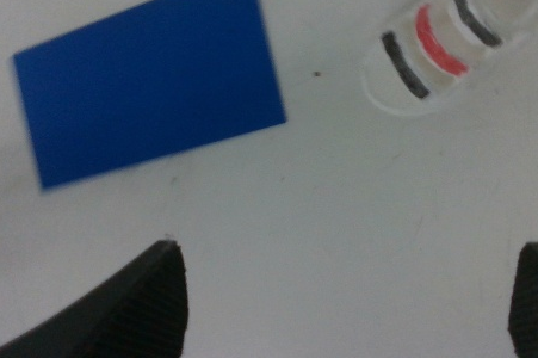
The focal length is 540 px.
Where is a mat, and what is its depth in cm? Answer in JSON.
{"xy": [150, 74], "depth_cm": 35.7}
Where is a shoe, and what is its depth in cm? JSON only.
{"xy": [474, 25], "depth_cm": 24.6}
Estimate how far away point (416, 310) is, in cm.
31.0
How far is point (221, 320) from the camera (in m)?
0.351
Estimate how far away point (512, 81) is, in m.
0.286
